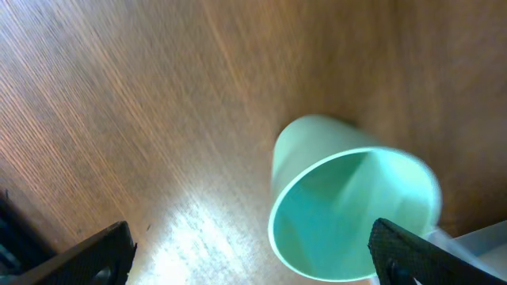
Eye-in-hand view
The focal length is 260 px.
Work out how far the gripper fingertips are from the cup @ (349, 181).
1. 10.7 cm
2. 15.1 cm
1. 10.7 cm
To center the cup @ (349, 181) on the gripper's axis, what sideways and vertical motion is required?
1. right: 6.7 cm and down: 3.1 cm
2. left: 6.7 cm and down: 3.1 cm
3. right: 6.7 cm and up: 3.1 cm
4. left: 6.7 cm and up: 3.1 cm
1. right: 6.7 cm and down: 3.1 cm
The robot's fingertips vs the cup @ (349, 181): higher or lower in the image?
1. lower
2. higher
1. lower
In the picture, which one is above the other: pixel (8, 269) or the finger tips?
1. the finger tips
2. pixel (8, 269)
1. the finger tips
